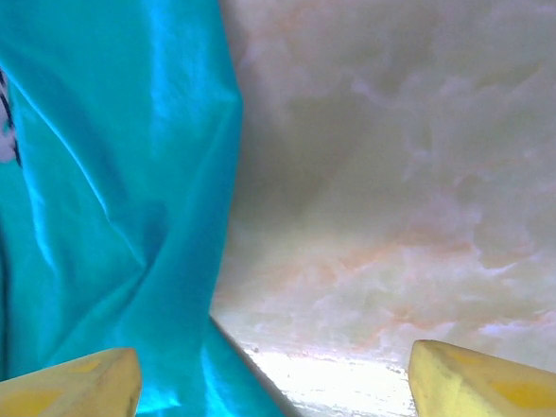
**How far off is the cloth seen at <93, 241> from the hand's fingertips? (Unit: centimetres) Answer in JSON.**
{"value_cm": 11.6}

